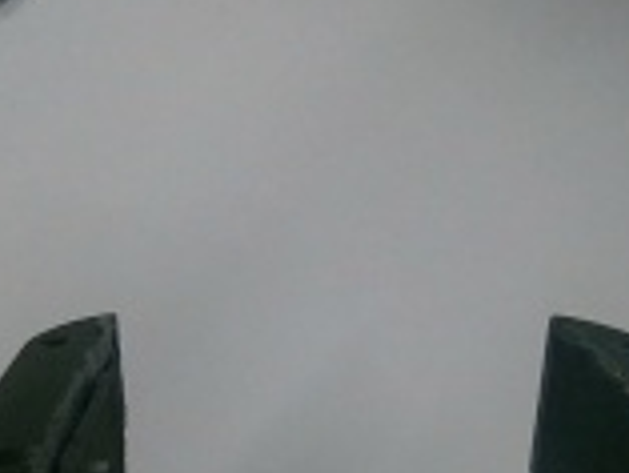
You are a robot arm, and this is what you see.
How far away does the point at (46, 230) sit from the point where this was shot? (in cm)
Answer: 21.9 cm.
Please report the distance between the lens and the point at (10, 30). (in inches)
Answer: 10.4 in.
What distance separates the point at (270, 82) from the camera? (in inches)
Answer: 10.7 in.
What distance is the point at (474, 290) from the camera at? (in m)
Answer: 0.235 m.
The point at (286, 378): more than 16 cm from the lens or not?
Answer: Yep.
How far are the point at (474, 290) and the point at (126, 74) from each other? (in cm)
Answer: 12.0 cm.
